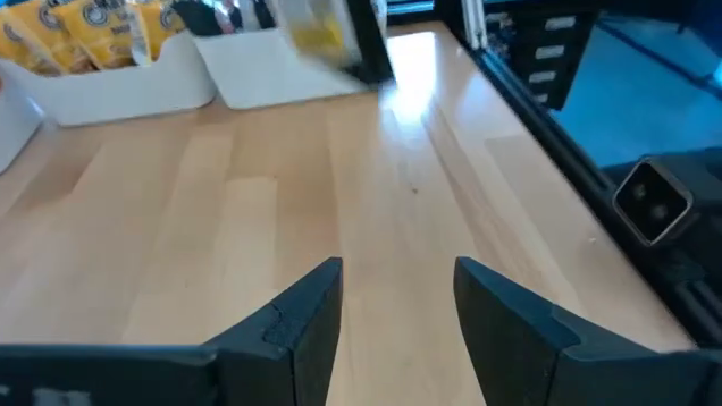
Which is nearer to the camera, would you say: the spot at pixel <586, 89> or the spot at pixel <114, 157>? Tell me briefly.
It's the spot at pixel <114, 157>.
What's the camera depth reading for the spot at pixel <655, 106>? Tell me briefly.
Approximately 2.02 m.
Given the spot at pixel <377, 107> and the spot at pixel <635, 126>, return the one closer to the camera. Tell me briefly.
Pretty sure it's the spot at pixel <377, 107>.
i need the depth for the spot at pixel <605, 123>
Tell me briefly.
1.94 m, roughly.
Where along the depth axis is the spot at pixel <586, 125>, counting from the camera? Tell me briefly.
1.94 m or so.
